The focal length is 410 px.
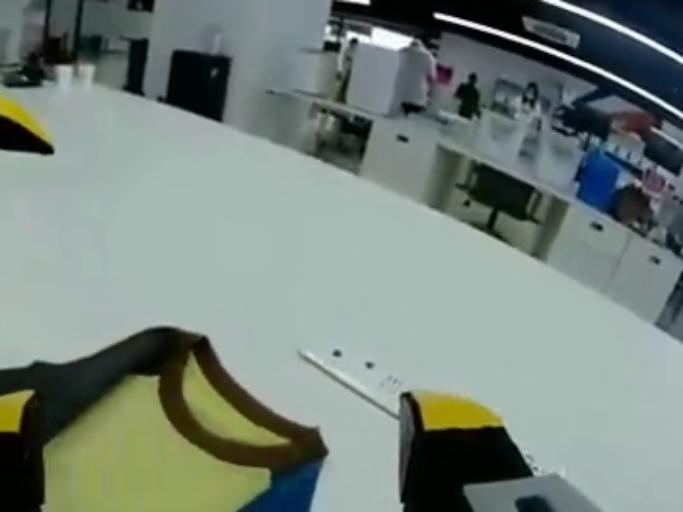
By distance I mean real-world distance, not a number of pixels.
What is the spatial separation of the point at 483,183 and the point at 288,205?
260.0cm

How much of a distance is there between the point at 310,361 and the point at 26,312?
0.875 feet

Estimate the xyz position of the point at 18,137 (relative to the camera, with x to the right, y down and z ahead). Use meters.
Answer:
(-0.173, -0.064, 0.167)

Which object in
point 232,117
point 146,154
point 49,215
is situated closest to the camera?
point 49,215

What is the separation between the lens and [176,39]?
8.673ft

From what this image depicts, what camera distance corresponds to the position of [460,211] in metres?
3.198

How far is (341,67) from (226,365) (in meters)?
2.447

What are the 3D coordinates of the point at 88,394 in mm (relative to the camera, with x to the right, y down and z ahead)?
(-168, 102, 236)

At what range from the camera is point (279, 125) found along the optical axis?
3108 millimetres

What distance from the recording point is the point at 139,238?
458 mm

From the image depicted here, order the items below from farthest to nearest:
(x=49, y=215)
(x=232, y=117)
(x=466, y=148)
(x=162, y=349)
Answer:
(x=232, y=117), (x=466, y=148), (x=49, y=215), (x=162, y=349)

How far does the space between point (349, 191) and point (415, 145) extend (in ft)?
4.791

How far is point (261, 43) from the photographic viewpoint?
2.555 meters

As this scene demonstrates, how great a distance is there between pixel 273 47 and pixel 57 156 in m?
2.455

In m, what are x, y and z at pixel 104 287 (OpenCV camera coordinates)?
(-0.232, 0.035, 0.360)

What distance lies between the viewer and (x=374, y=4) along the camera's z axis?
580.7 cm

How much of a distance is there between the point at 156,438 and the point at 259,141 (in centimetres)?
88.7

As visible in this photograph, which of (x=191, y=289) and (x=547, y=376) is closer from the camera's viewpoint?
(x=191, y=289)

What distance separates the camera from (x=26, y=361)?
0.805 ft

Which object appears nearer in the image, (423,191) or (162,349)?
(162,349)

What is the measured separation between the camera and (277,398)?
1.055 feet

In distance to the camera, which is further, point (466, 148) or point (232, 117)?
point (232, 117)

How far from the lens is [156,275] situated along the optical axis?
40.8 centimetres
